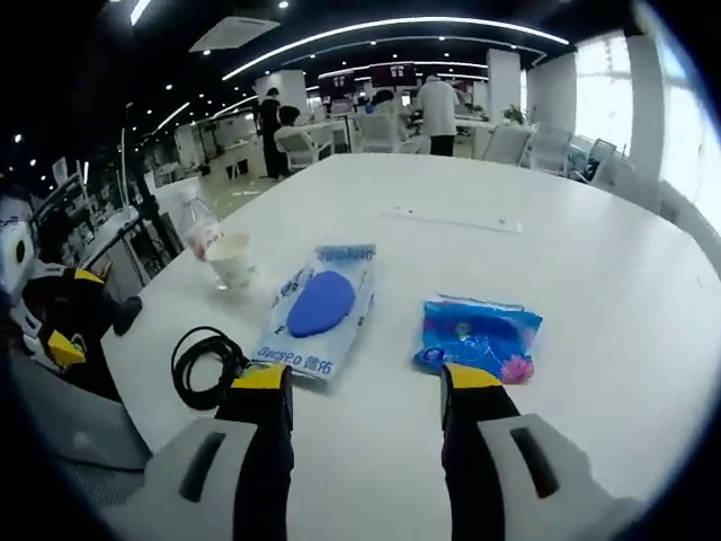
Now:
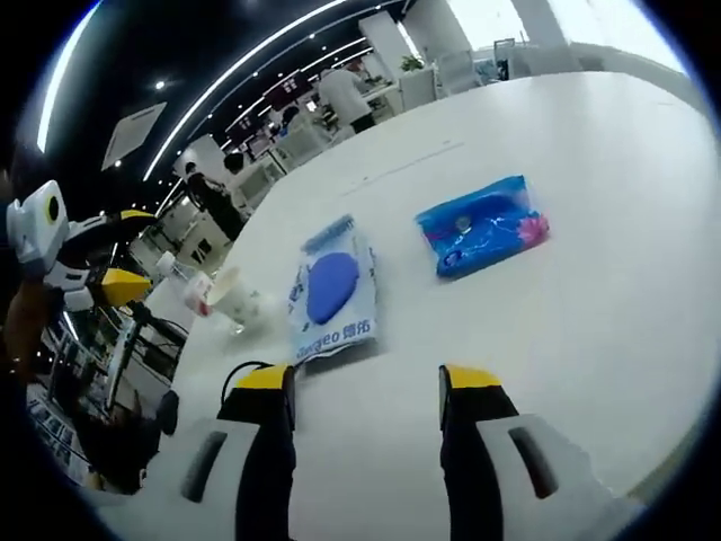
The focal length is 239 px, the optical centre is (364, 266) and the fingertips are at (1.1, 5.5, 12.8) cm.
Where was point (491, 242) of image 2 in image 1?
[474, 361]
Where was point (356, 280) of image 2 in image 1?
[344, 316]
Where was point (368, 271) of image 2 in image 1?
[358, 318]
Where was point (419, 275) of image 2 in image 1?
[398, 349]
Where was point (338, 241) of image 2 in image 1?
[350, 265]
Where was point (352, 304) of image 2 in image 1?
[327, 338]
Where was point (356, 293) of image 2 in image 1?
[337, 329]
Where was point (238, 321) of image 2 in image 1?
[225, 282]
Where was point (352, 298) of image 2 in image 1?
[331, 331]
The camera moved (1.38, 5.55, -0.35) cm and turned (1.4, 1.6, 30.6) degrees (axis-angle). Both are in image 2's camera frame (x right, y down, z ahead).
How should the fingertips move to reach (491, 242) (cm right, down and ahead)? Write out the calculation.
Same point in image 1: (474, 361)
Lens distortion: too large to triangulate
Depth ≈ 20.9 cm
Right of the camera ≈ 12.4 cm
Down from the camera ≈ -2.3 cm
Offset = (right, down, depth) - fingertips = (12.4, -2.3, 20.9) - (1.1, 5.5, 12.8) = (11.3, -7.8, 8.1) cm
Is that point where the fingertips would close? no
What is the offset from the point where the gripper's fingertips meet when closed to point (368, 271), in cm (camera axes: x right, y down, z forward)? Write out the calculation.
Same point in image 1: (358, 318)
Lens distortion: small
With the camera's turn undone = (358, 318) rotated by (-1.4, -1.6, -30.6) degrees = (381, 321)
Disparity in y = 321 - 271 = 50 px
Pixels from centre = 321 - 266 = 55 px
Depth = (focal length * move down - pixels from centre * move ahead) / disparity = (239 * 5.55 - 55 * (-0.35)) / 50 = (1326.45 - (-19.25)) / 50 = 1345.7 / 50 = 26.9 cm
Right of the camera = (x - centre x) * depth / focal length = (368 - 364) * 26.9 / 239 = 0.5 cm
Down from the camera = (y - centre y) * depth / focal length = (271 - 266) * 26.9 / 239 = 0.6 cm
Offset = (right, down, depth) - fingertips = (0.5, 0.6, 26.9) - (1.1, 5.5, 12.8) = (-0.6, -4.9, 14.1) cm
Is that point where the fingertips would close? no
